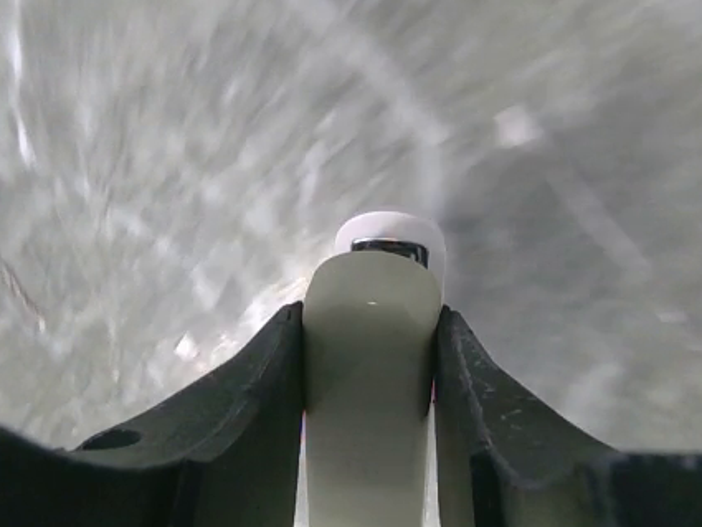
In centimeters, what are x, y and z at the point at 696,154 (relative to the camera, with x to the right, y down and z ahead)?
(15.2, -4.8, 27.1)

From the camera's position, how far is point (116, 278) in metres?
0.300

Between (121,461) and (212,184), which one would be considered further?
(212,184)

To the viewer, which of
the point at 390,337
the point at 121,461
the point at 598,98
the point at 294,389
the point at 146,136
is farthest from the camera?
the point at 146,136

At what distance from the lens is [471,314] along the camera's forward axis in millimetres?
284

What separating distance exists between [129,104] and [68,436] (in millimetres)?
153

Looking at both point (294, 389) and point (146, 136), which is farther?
point (146, 136)

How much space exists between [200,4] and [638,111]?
0.658 ft

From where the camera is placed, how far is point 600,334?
27.9cm

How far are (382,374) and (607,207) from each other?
183 millimetres

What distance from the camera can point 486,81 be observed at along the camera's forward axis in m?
0.280

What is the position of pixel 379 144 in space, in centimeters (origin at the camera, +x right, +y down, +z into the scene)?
(1.3, -5.3, 28.6)

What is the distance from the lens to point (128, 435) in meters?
0.080

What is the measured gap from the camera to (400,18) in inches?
11.14

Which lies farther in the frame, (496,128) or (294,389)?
(496,128)

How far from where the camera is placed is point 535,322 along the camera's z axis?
0.923 ft

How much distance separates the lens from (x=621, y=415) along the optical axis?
27.9cm

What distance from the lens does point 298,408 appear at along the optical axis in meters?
0.111

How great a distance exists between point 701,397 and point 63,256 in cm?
29.3

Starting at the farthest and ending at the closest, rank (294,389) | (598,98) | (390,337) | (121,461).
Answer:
1. (598,98)
2. (390,337)
3. (294,389)
4. (121,461)

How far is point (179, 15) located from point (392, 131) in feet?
0.358

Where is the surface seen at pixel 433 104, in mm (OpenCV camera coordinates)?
(37, -70, 283)

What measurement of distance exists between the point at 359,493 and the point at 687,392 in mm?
191
